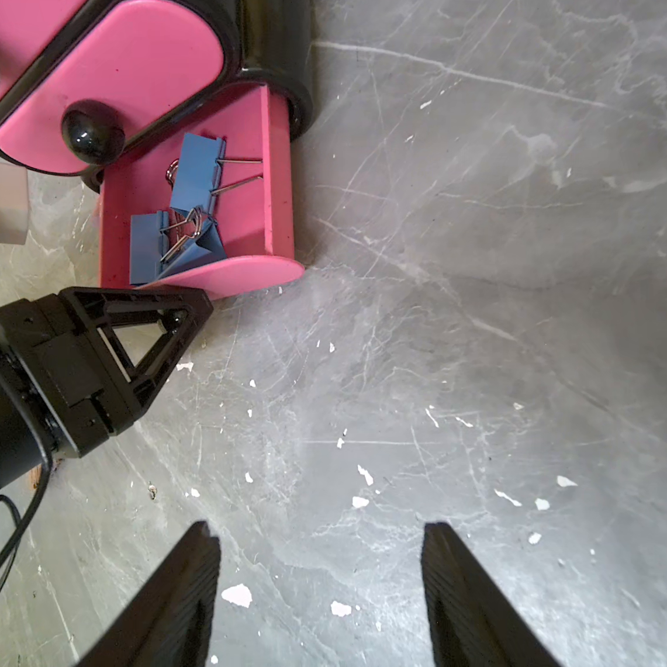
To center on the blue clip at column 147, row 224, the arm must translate left.
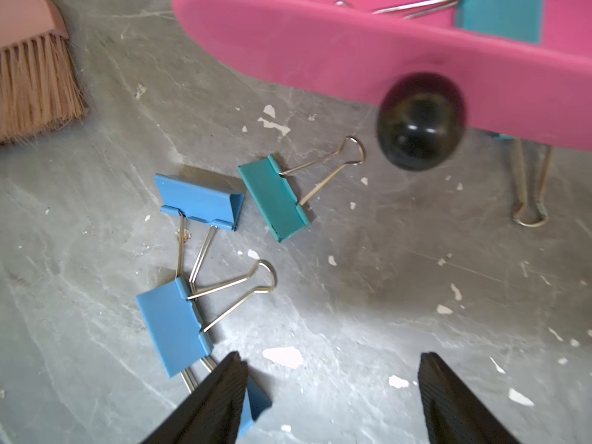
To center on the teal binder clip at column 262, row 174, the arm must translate left.
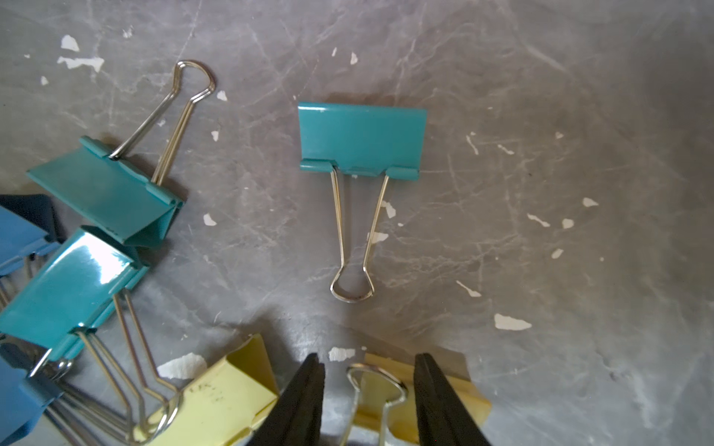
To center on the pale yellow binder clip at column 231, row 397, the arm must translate left.
